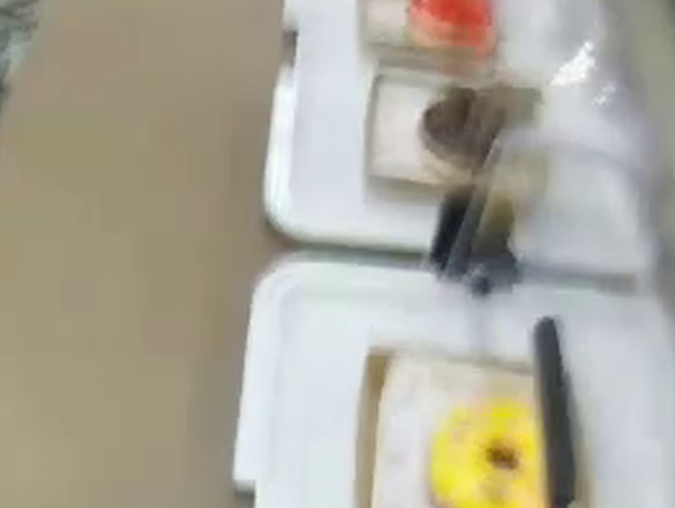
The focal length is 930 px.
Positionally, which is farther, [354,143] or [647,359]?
[354,143]

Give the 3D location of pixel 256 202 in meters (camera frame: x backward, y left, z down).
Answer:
(-0.740, 0.063, -0.041)

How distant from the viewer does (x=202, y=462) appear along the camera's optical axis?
22.87 inches

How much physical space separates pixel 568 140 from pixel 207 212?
0.993 ft

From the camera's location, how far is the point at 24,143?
768 millimetres

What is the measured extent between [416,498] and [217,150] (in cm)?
35.0

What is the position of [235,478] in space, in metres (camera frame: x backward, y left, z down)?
(-0.549, 0.060, 0.134)

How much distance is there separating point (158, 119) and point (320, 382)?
0.305m

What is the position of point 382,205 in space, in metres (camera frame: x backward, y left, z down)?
(-0.731, -0.036, -0.039)

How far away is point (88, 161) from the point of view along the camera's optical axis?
75.9cm

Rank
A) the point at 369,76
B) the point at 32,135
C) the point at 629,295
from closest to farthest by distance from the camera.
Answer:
1. the point at 629,295
2. the point at 32,135
3. the point at 369,76

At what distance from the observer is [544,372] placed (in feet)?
1.328

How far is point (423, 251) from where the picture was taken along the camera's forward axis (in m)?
0.695

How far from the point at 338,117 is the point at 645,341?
1.038 ft

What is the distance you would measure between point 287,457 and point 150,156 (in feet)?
1.010

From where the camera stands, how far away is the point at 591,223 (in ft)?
2.414

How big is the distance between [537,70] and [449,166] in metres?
0.175

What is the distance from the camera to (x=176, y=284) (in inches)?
26.68

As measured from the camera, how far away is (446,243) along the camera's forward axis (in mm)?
664

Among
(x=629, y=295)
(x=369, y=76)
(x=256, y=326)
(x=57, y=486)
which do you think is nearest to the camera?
(x=57, y=486)

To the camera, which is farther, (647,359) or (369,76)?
(369,76)

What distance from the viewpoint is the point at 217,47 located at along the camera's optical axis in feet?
2.865
